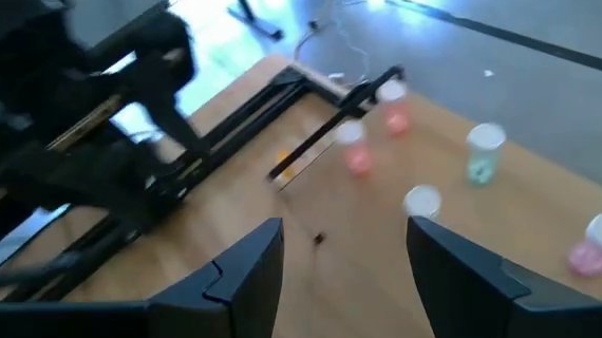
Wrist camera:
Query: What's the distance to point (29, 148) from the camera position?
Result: 20.2 cm
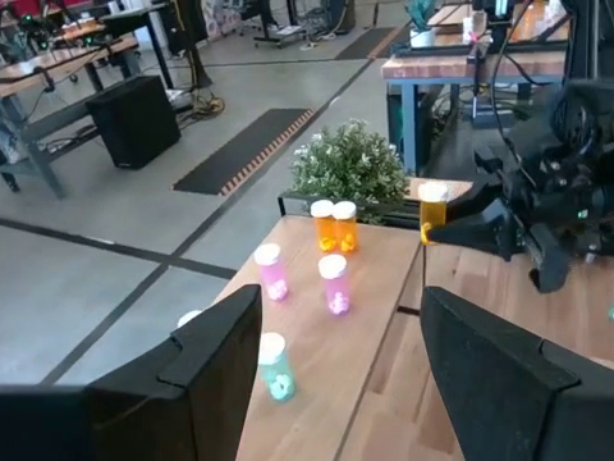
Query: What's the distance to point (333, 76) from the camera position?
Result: 445.3 cm
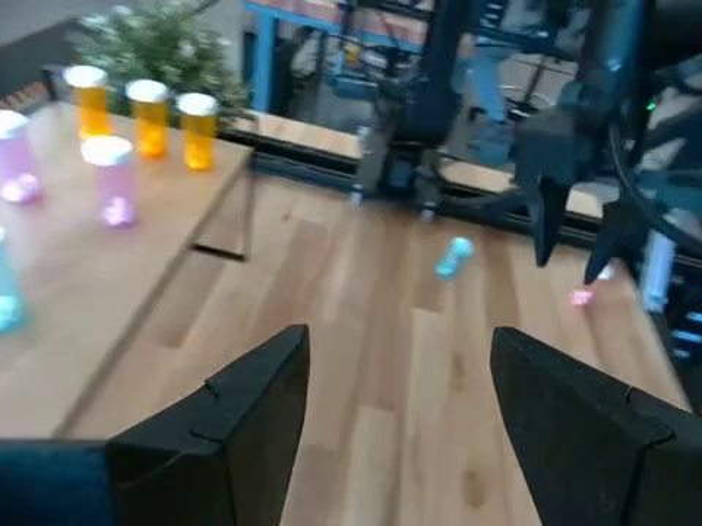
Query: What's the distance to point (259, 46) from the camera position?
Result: 167.6 cm
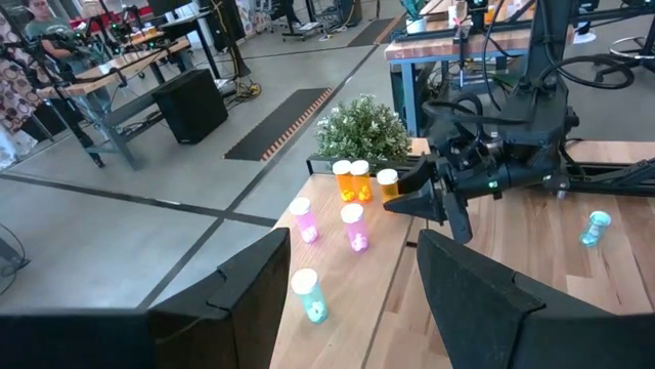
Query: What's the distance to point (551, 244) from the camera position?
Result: 53.9 cm
